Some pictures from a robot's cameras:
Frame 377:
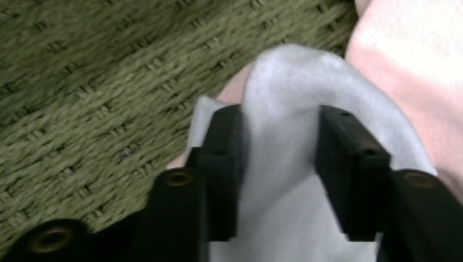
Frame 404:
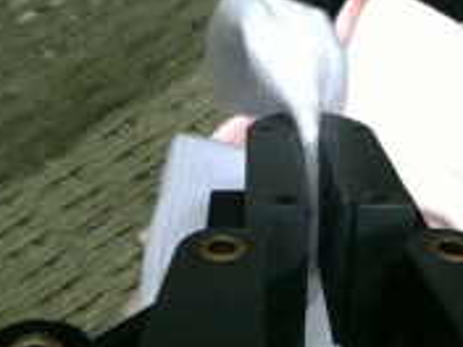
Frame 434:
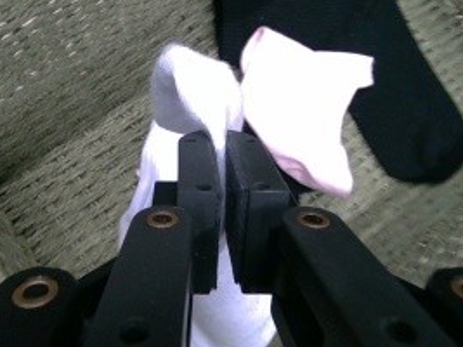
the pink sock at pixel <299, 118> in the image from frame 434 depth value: 26.7 cm
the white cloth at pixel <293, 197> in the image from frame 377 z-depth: 9.9 cm
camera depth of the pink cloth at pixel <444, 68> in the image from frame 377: 12.6 cm
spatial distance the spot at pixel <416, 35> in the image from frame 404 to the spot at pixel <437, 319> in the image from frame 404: 18.0 cm
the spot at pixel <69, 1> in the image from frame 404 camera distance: 21.4 cm
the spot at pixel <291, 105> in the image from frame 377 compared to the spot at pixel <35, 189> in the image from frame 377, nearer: The spot at pixel <291, 105> in the image from frame 377
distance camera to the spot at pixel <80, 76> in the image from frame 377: 13.3 cm
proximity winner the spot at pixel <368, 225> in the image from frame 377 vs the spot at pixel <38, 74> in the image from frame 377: The spot at pixel <368, 225> in the image from frame 377
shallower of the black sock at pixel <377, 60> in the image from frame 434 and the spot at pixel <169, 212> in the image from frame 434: The spot at pixel <169, 212> in the image from frame 434
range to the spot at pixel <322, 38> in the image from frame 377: 14.0 cm
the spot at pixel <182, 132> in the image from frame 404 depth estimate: 23.0 cm
